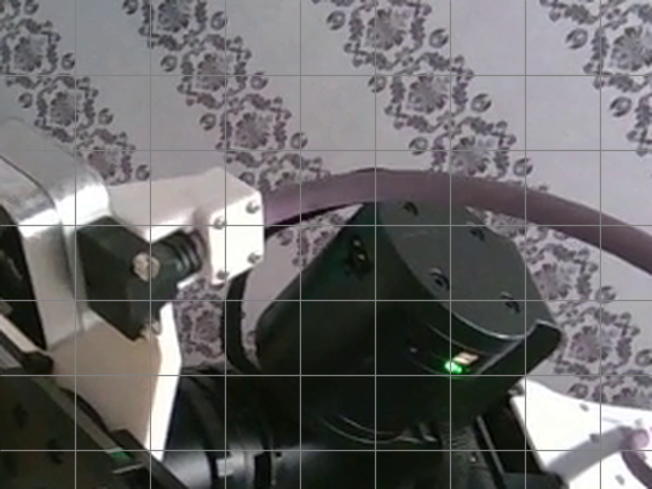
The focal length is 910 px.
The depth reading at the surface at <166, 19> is seventy-nine centimetres.
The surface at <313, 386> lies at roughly twenty-five centimetres from the camera.
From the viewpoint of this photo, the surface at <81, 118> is eighty-two centimetres away.
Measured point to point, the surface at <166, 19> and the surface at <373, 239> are sixty centimetres apart.
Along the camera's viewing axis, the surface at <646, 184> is seventy-three centimetres out.
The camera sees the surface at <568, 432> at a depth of thirty-six centimetres.
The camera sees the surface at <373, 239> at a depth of twenty-four centimetres.
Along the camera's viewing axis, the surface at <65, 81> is eighty-two centimetres out.
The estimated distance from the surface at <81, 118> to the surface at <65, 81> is four centimetres.
